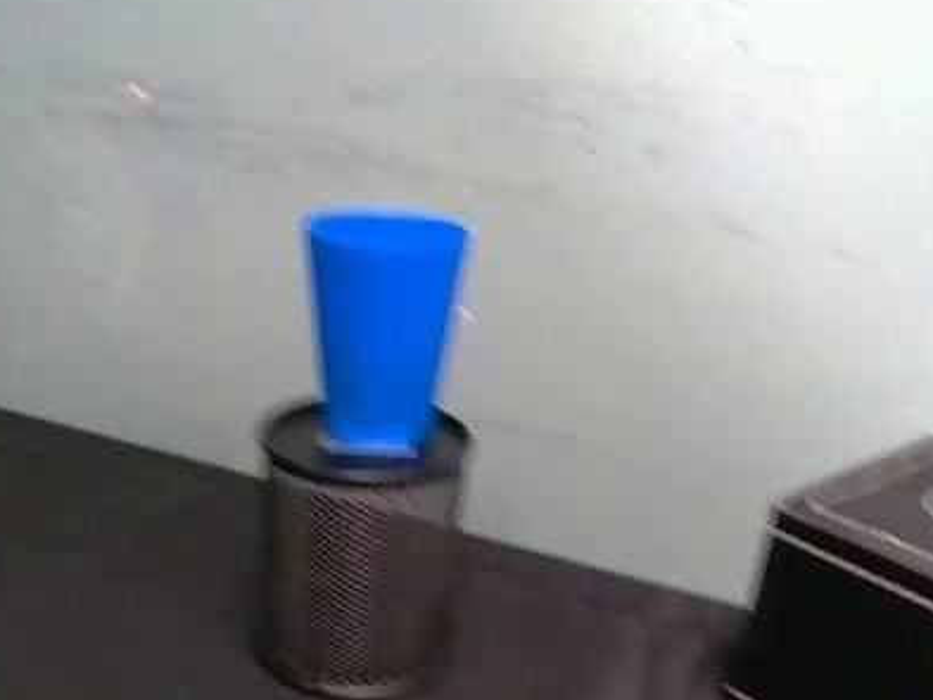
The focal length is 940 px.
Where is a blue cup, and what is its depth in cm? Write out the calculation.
Position in the image: (385, 269)
Edges: (316, 333), (445, 333)
Size in the image = 445 - 316 = 129 px
True size ≈ 4.8 cm
Depth = focal length · true size / size in the image = 940 · 4.8 / 129 = 35.0 cm
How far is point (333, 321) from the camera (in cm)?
34.4
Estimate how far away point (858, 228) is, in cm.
59.7
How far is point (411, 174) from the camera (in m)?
0.72
